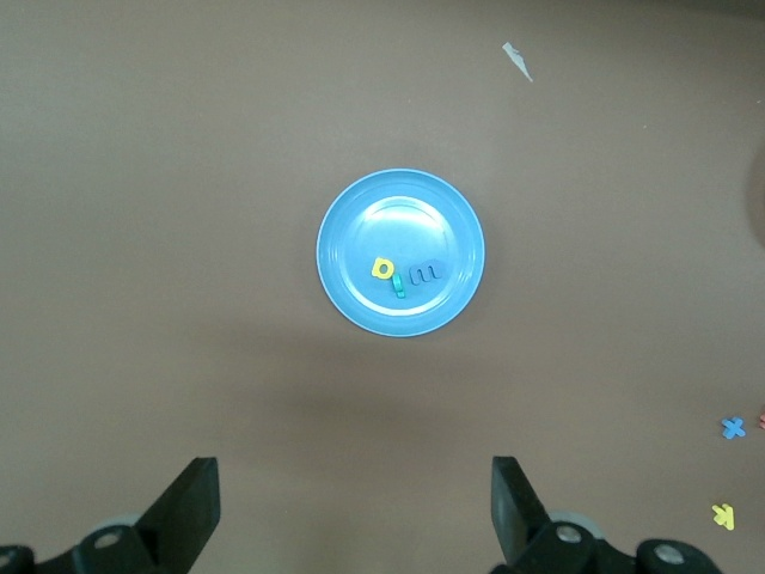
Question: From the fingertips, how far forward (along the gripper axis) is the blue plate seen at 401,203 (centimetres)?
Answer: 40.6

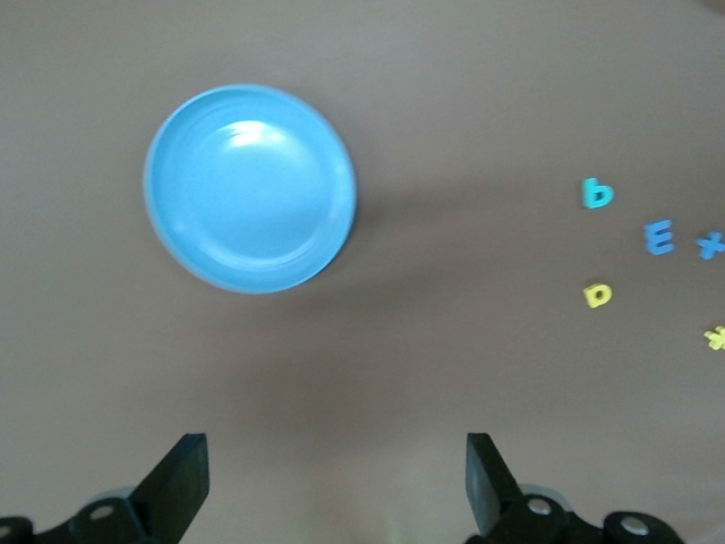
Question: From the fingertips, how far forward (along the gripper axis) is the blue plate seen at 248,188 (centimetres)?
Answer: 28.2

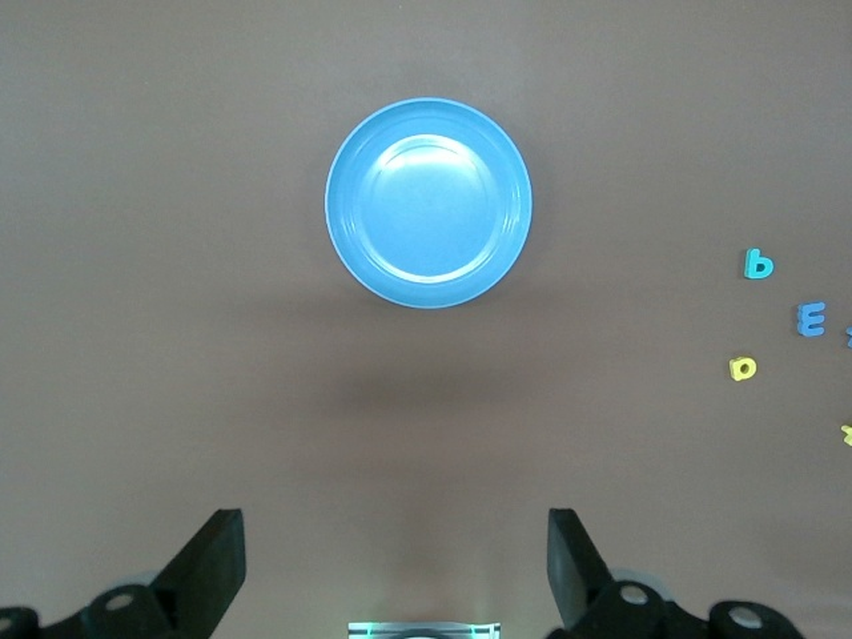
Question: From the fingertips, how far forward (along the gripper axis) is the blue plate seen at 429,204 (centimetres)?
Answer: 35.9

